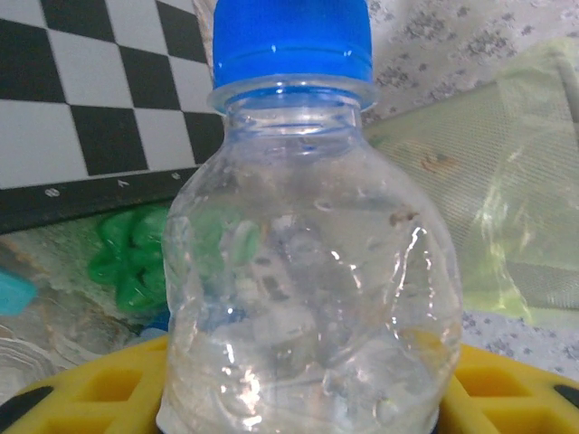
Camera-wise, the spot at pixel (260, 170) or the spot at pixel (120, 145), which is closer? -> The spot at pixel (260, 170).
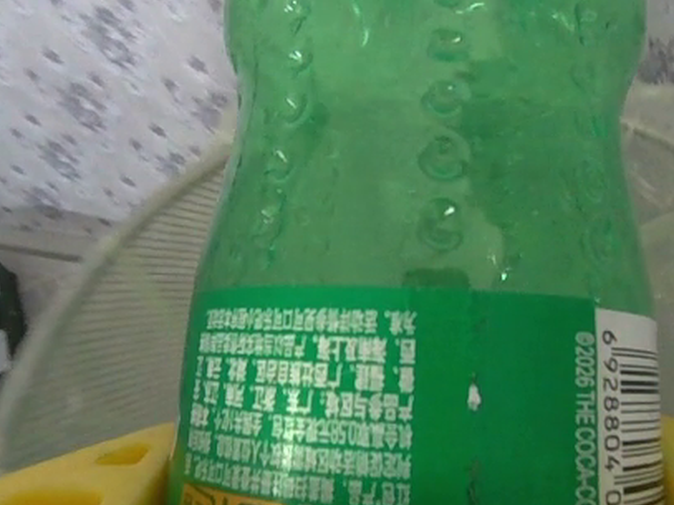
Camera-wise, the spot at pixel (85, 278) or the spot at pixel (318, 42), which is closer? -> The spot at pixel (318, 42).
